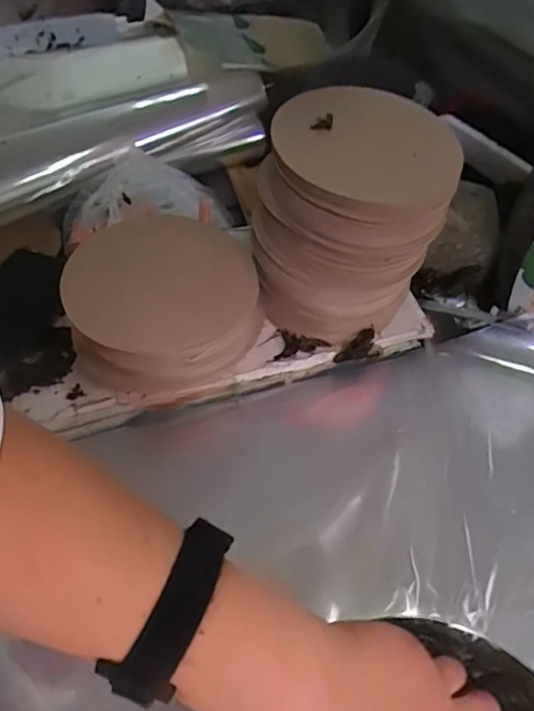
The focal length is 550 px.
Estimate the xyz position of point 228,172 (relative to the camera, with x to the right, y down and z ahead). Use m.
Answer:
(-0.055, -0.257, 0.777)

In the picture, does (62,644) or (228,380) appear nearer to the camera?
(62,644)

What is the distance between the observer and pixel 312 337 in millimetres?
478

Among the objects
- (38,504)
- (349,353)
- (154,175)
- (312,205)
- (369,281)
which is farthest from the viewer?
(154,175)

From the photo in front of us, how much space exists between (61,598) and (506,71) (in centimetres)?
67.3

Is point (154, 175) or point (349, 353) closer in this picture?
point (349, 353)

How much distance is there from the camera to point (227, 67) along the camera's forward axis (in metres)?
0.687

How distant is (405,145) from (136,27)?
0.897 metres

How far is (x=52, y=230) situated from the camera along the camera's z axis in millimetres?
661

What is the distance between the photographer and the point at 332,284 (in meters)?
0.432

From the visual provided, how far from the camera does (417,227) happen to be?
0.402 metres

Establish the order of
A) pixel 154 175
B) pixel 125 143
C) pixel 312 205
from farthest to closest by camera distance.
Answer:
pixel 125 143
pixel 154 175
pixel 312 205

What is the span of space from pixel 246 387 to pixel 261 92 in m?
0.472

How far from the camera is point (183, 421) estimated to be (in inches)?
17.80

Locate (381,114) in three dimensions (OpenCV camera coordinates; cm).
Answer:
(8.5, -17.9, 41.1)

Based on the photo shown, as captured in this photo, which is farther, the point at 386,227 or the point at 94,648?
the point at 386,227

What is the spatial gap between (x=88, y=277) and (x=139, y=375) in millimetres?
103

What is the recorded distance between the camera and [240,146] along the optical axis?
2.524 feet

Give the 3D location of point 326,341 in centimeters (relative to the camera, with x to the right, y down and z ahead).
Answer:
(5.1, -1.2, 48.0)

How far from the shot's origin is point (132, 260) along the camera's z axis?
44.9 cm

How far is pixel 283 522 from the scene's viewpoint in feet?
1.454

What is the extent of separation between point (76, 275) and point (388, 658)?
14.26 inches

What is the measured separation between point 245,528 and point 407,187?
28.6 cm
